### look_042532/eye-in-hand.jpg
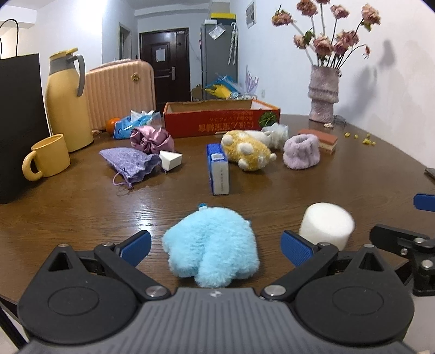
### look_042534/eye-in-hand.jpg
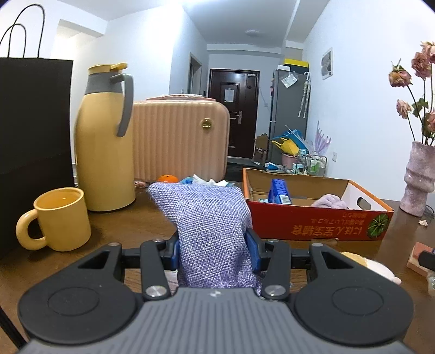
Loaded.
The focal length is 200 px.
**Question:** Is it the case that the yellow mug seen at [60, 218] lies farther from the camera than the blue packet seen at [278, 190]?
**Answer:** no

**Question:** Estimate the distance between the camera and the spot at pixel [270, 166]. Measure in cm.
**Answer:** 292.9 cm

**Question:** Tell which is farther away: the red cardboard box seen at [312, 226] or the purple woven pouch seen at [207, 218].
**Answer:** the red cardboard box

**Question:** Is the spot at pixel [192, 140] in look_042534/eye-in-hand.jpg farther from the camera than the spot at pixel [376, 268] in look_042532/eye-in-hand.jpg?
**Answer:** yes

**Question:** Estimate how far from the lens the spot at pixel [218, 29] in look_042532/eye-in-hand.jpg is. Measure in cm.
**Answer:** 252.3 cm

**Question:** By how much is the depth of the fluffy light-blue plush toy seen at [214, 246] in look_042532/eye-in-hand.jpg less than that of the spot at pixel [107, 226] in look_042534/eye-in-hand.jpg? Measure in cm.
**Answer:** 16.8 cm

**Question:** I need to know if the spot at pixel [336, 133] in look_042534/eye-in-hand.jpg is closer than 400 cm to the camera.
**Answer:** yes

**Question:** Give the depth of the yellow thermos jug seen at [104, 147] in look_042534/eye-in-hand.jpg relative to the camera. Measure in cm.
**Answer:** 35.3 cm

